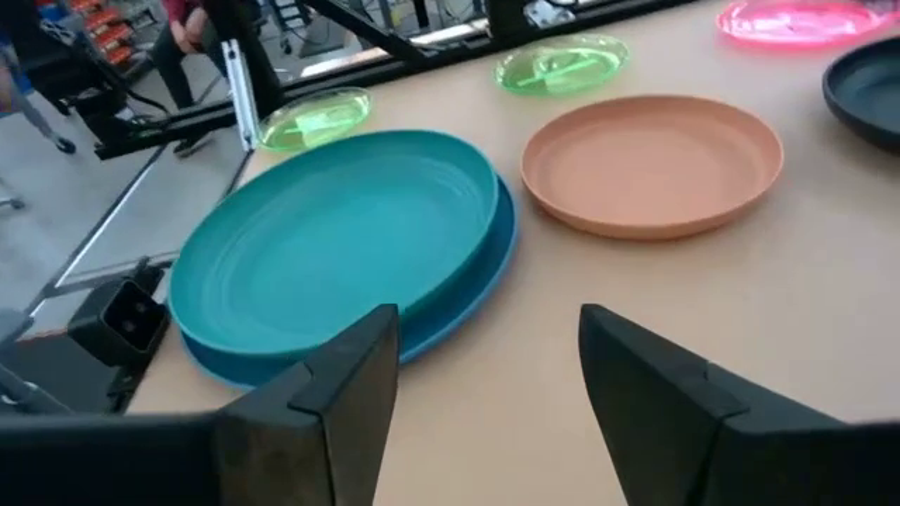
Input: In order to align with the blue plate seen at [348, 232], should the arm translate left or right?
[A] left [B] right
Output: A
Input: If we only count the gripper's forward direction, how far is the blue plate seen at [348, 232] from the fingertips?
[A] 0.151 m [B] 0.089 m [C] 0.257 m
Output: C
